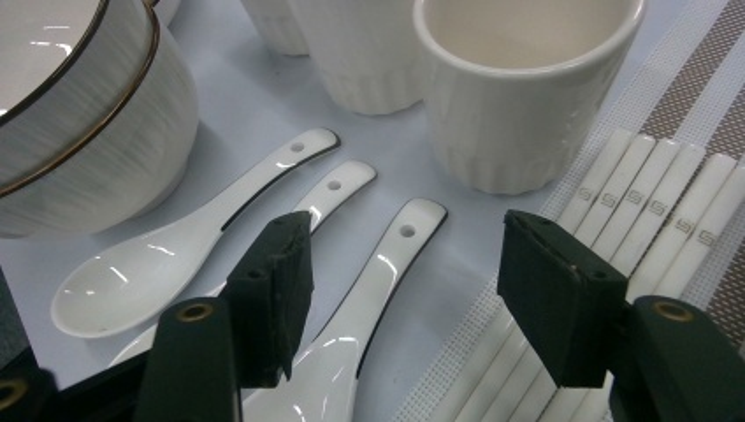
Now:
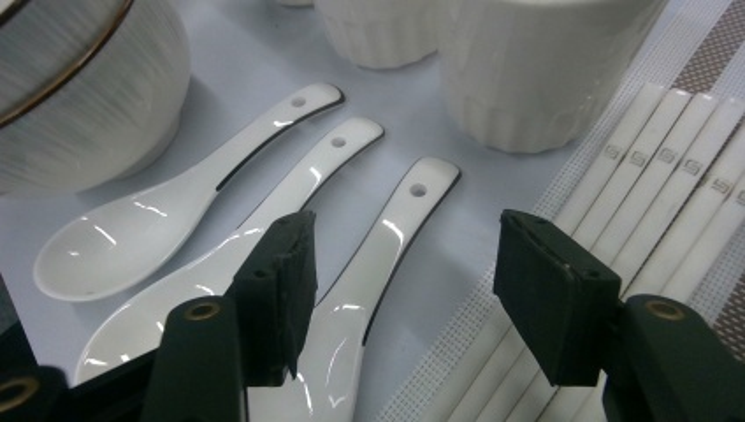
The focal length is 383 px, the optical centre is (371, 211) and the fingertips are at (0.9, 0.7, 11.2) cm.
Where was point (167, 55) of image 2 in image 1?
[177, 107]
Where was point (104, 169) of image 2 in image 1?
[118, 213]
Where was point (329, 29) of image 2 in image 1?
[325, 80]
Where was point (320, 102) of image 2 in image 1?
[318, 147]
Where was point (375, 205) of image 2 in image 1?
[369, 243]
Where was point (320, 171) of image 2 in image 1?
[320, 210]
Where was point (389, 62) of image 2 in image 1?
[381, 109]
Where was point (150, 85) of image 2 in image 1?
[160, 134]
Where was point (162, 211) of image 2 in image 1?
[170, 251]
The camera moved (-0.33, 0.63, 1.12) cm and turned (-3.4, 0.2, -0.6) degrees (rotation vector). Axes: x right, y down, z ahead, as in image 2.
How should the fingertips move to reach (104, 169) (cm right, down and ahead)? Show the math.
Same point in image 1: (118, 213)
Lens distortion: small
With the camera's turn undone = (118, 213) rotated by (3.4, -0.2, 0.6) degrees = (116, 188)
Disparity in y = 188 − 169 = 19 px
Pixels from centre = 188 − 211 = -23 px
Depth = (focal length × move down − pixels from centre × move ahead) ÷ disparity = (383 × 0.63 − (-23) × 1.12) ÷ 19 = (241.29 − (-25.76)) ÷ 19 = 267.05 ÷ 19 = 14.1 cm
Right of the camera = (x − centre x) × depth ÷ focal length = (104 − 371) × 14.1 ÷ 383 = -9.8 cm
Down from the camera = (y − centre y) × depth ÷ focal length = (169 − 211) × 14.1 ÷ 383 = -1.5 cm
From the fingertips = (right, down, depth) − fingertips = (-9.8, -1.5, 14.1) − (0.9, 0.7, 11.2) = (-10.7, -2.2, 2.9) cm
Between the fingers? no
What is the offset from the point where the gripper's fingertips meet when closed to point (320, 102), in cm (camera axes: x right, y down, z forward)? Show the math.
Same point in image 1: (318, 147)
Lens distortion: small
With the camera's turn undone = (318, 147) rotated by (3.4, -0.2, 0.6) degrees = (317, 123)
Disparity in y = 123 − 102 = 21 px
Pixels from centre = 123 − 211 = -88 px
Depth = (focal length × move down − pixels from centre × move ahead) ÷ disparity = (383 × 0.63 − (-88) × 1.12) ÷ 21 = (241.29 − (-98.56)) ÷ 21 = 339.85 ÷ 21 = 16.2 cm
Right of the camera = (x − centre x) × depth ÷ focal length = (320 − 371) × 16.2 ÷ 383 = -2.2 cm
Down from the camera = (y − centre y) × depth ÷ focal length = (102 − 211) × 16.2 ÷ 383 = -4.6 cm
From the fingertips = (right, down, depth) − fingertips = (-2.2, -4.6, 16.2) − (0.9, 0.7, 11.2) = (-3.1, -5.3, 5.0) cm
Between the fingers? no
